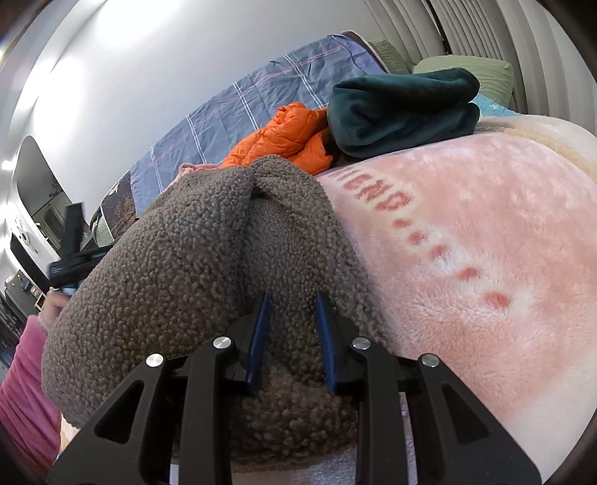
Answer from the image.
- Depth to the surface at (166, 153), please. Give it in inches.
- 41.6 in.
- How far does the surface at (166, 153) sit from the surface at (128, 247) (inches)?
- 49.3 in.
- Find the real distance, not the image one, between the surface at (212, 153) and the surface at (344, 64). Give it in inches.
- 30.4 in.
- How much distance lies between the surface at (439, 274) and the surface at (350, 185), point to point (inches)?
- 6.0 in.
